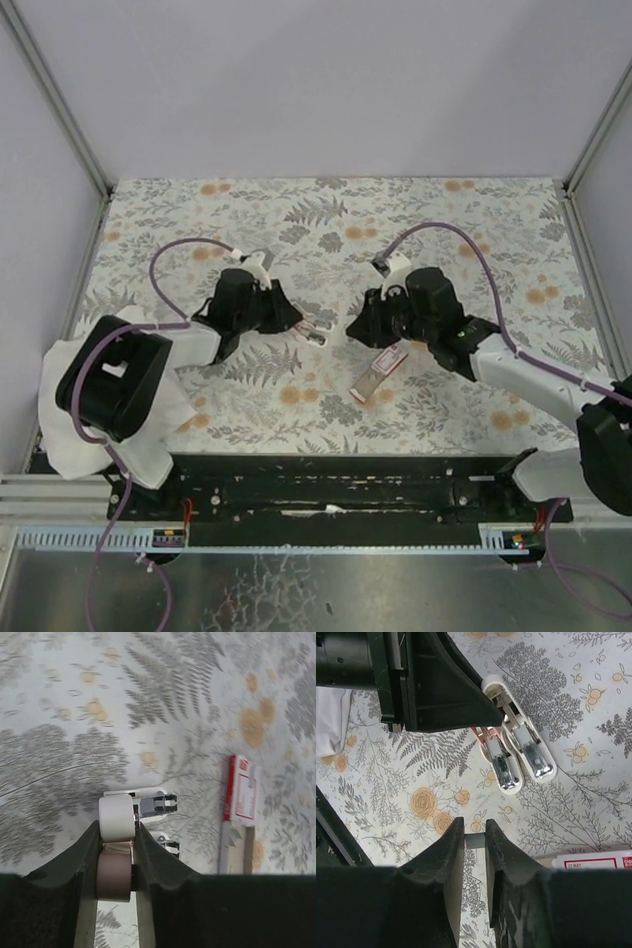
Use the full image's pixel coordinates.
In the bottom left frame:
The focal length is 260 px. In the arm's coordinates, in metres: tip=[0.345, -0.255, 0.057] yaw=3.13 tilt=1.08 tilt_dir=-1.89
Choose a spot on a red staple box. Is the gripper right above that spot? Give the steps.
Red staple box: pixel (242, 790)
Spot straight below the gripper: (88, 825)
Error right in the image ~ 0.159 m
Error up in the image ~ 0.035 m
Image right, in the arm's axes = (cos(yaw), sin(yaw)) = (cos(3.13), sin(3.13)) = (-1.000, 0.012)
Image up, in the arm's axes = (-sin(yaw), cos(yaw)) = (-0.012, -1.000)
Move = error right * image right + error up * image up = 0.159 * (-1.000, 0.012) + 0.035 * (-0.012, -1.000) = (-0.159, -0.033) m
Goal = tip + move = (0.345, -0.255) + (-0.159, -0.033) = (0.186, -0.288) m
Length of the move = sqrt((-0.159)**2 + (-0.033)**2) = 0.162 m
Lined up (within 0.02 m)? 0.162 >= 0.02, so no
